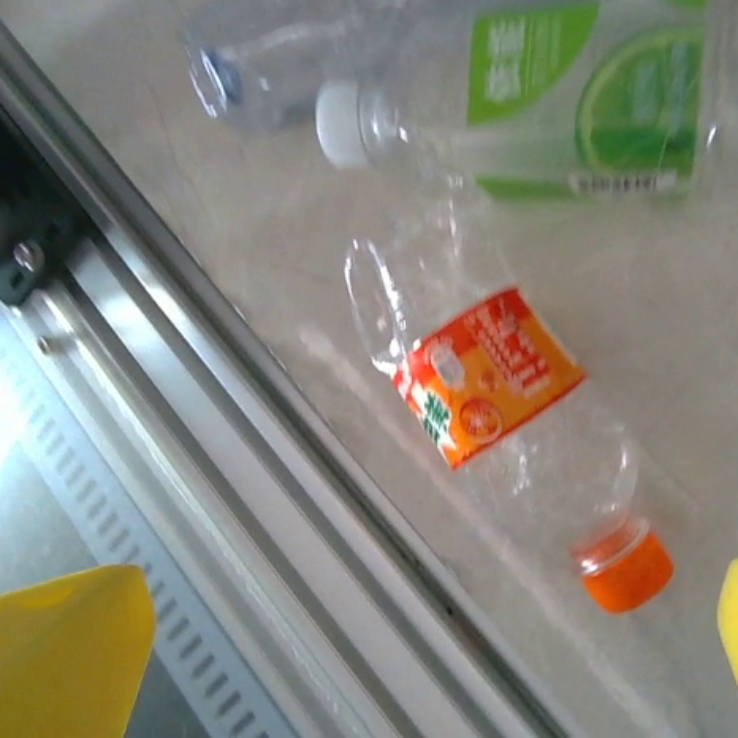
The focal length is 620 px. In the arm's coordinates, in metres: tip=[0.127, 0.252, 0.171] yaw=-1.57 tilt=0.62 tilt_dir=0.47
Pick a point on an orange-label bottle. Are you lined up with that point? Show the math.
Orange-label bottle: at (501, 428)
Where the gripper would land if it went straight down: (557, 480)
Offset right in the picture ≈ -0.011 m
Offset up in the picture ≈ 0.022 m
Picture right, in the arm's axes = (cos(yaw), sin(yaw)) = (cos(-1.57), sin(-1.57)) = (0.001, -1.000)
Picture up, in the arm's axes = (-sin(yaw), cos(yaw)) = (1.000, 0.001)
Move = offset right × picture right + offset up × picture up = -0.011 × (0.001, -1.000) + 0.022 × (1.000, 0.001) = (0.022, 0.011) m
New position = tip + move = (0.127, 0.252) + (0.022, 0.011) = (0.149, 0.263) m
Length of the move = √(0.022² + 0.011²) = 0.025 m
Lined up (within 0.02 m)? 0.025 ≥ 0.02, so no
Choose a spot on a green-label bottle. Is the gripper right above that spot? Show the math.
Green-label bottle: at (589, 91)
Where the gripper would land if it went straight down: (557, 480)
Offset right in the picture ≈ 0.020 m
Offset up in the picture ≈ 0.125 m
Picture right, in the arm's axes = (cos(yaw), sin(yaw)) = (cos(-1.57), sin(-1.57)) = (0.001, -1.000)
Picture up, in the arm's axes = (-sin(yaw), cos(yaw)) = (1.000, 0.001)
Move = offset right × picture right + offset up × picture up = 0.020 × (0.001, -1.000) + 0.125 × (1.000, 0.001) = (0.125, -0.020) m
New position = tip + move = (0.127, 0.252) + (0.125, -0.020) = (0.252, 0.232) m
Length of the move = √(0.125² + (-0.020)²) = 0.127 m
Lined up (within 0.02 m)? 0.127 ≥ 0.02, so no
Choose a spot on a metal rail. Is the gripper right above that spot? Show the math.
Metal rail: at (162, 374)
Where the gripper would land if it went straight down: (557, 480)
Offset right in the picture ≈ -0.195 m
Offset up in the picture ≈ 0.047 m
Picture right, in the arm's axes = (cos(yaw), sin(yaw)) = (cos(-1.57), sin(-1.57)) = (0.001, -1.000)
Picture up, in the arm's axes = (-sin(yaw), cos(yaw)) = (1.000, 0.001)
Move = offset right × picture right + offset up × picture up = -0.195 × (0.001, -1.000) + 0.047 × (1.000, 0.001) = (0.047, 0.195) m
New position = tip + move = (0.127, 0.252) + (0.047, 0.195) = (0.174, 0.447) m
Length of the move = √(0.047² + 0.195²) = 0.201 m
Lined up (within 0.02 m)? 0.201 ≥ 0.02, so no
